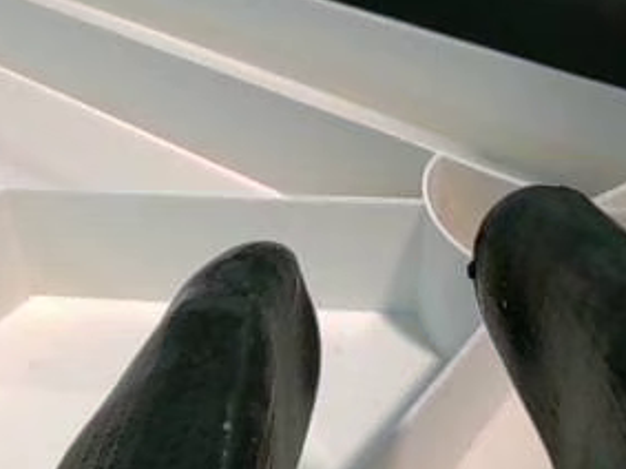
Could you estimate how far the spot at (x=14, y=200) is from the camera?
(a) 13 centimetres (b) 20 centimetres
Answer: (b)
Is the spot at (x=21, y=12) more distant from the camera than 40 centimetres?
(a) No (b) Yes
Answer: (a)
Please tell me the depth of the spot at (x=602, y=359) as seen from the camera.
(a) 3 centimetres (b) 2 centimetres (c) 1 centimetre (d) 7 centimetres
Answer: (d)
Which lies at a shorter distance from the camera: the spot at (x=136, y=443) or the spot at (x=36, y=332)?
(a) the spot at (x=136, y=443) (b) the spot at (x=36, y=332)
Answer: (a)
